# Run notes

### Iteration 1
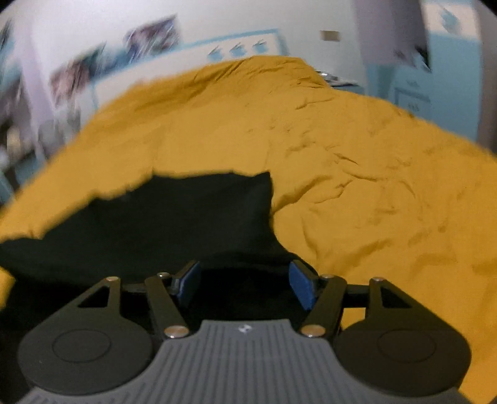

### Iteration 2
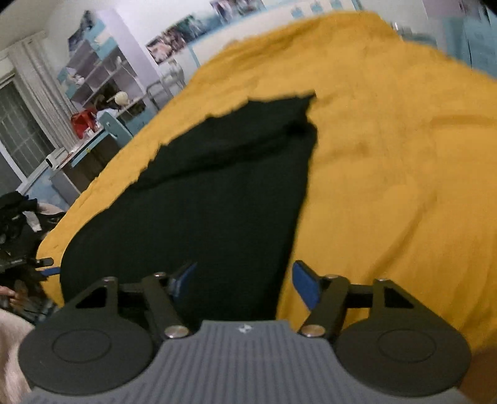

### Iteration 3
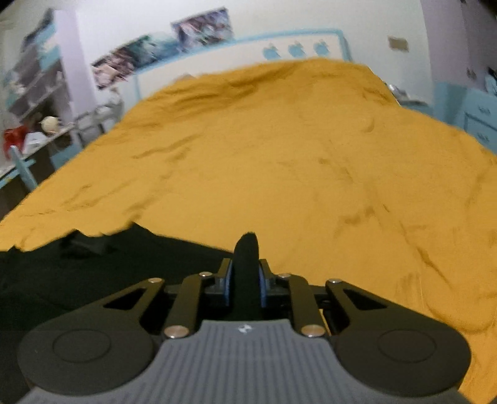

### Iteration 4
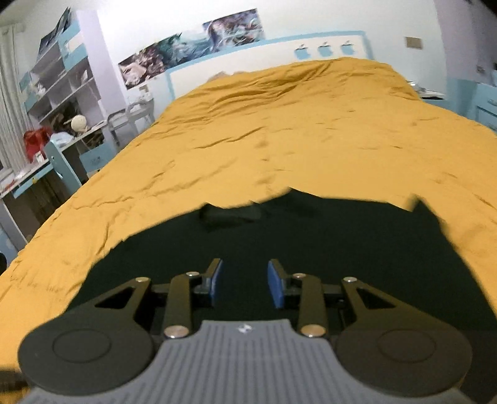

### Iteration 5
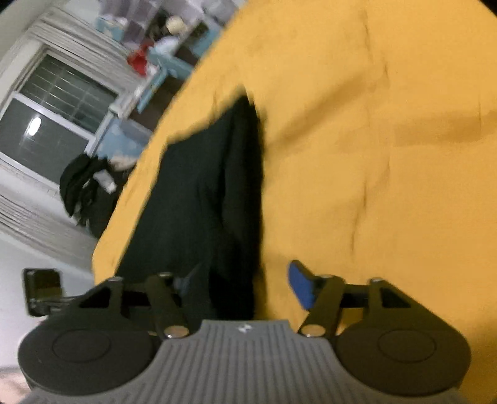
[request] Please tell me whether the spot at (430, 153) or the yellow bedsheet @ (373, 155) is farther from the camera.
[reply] yellow bedsheet @ (373, 155)
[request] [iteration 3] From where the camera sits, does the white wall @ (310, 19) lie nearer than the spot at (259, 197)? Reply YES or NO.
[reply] NO.
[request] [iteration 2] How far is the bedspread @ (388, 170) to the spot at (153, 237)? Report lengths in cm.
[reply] 32.9
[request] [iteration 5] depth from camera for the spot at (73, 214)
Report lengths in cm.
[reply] 196.3
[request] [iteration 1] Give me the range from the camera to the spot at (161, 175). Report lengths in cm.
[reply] 42.1
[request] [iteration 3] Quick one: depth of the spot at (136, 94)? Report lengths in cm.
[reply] 161.3
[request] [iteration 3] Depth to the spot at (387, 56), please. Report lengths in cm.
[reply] 120.8
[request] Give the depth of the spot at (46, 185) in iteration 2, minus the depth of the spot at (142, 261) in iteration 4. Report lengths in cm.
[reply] 174.9
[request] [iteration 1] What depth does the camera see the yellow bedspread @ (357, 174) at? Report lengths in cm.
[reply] 30.2
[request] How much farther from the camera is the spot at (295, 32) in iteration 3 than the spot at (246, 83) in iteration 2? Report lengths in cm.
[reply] 23.5
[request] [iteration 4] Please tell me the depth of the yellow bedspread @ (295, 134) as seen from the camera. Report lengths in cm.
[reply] 69.3
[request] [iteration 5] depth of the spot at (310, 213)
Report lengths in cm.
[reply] 19.9
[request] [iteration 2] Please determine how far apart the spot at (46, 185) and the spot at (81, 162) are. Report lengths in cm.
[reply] 57.9
